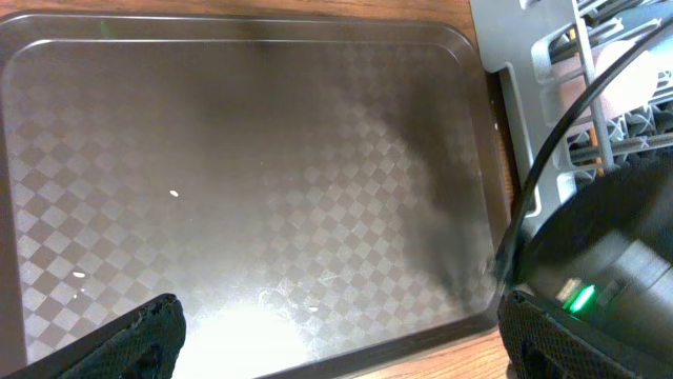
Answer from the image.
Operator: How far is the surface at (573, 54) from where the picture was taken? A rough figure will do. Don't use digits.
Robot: Twenty-eight centimetres
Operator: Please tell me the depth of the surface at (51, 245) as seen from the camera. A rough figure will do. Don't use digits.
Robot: Twenty-three centimetres
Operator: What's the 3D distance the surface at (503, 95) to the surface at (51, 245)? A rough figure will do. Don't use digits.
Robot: Forty centimetres
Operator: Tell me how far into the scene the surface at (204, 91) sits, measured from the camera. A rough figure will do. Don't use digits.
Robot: Twenty-seven centimetres
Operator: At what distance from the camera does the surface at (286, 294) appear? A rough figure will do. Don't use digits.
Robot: Twenty-eight centimetres
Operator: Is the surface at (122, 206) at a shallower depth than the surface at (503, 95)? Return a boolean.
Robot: True
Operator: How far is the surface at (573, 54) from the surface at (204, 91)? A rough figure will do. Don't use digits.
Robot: Thirty centimetres
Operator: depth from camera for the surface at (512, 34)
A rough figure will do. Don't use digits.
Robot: Thirty-two centimetres
